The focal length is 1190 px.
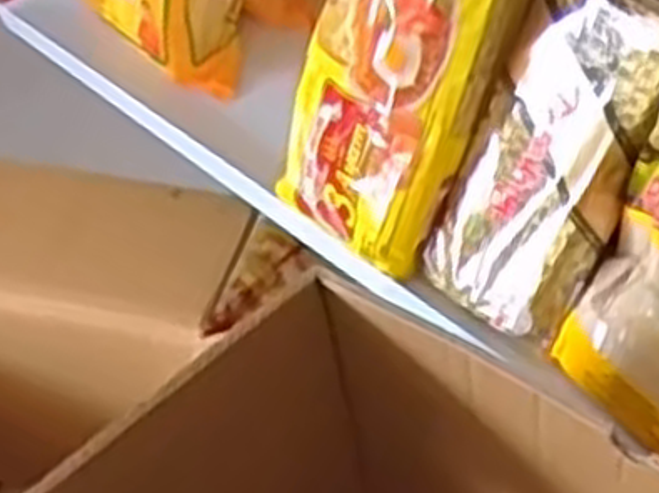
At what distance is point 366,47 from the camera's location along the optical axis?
690 millimetres

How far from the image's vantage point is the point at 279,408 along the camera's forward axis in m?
0.60

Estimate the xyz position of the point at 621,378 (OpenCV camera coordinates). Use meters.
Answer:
(0.158, 0.071, 0.627)

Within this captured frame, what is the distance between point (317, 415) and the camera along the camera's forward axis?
2.082ft

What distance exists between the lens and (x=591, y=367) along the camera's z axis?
0.65 metres

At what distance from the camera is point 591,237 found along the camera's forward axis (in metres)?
0.66

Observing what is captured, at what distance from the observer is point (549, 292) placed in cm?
67.6

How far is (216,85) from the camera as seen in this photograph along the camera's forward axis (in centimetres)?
87.5

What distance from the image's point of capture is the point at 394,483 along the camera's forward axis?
688 millimetres

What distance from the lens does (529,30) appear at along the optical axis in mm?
681
